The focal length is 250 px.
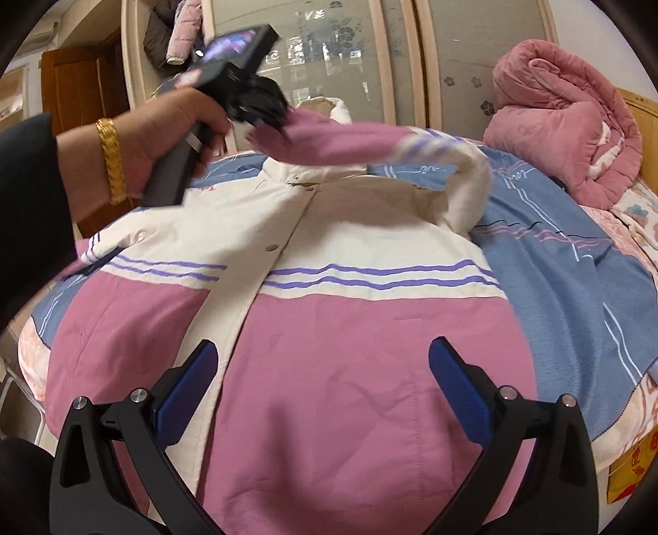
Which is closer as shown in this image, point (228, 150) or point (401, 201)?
point (401, 201)

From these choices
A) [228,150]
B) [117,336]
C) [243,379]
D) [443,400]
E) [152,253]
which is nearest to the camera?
[443,400]

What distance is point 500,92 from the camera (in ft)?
2.065

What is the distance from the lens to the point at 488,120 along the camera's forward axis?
892 millimetres

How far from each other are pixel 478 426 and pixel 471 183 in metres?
0.241

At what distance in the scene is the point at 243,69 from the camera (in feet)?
0.536

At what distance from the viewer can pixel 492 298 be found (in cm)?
18.4

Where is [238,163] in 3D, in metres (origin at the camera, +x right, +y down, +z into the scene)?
(-0.313, -0.381, 0.820)

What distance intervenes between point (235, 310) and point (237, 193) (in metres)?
0.319

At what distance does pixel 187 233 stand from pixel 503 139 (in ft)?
3.187

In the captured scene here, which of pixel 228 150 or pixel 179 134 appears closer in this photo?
pixel 179 134

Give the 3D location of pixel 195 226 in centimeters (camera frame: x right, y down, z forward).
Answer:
(-21.6, -7.1, 37.9)

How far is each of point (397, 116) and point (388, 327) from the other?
1.137 meters

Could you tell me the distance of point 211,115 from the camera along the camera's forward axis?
0.166m

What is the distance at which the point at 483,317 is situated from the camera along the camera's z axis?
0.571 ft

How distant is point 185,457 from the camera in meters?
0.131

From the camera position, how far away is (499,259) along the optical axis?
23.6cm
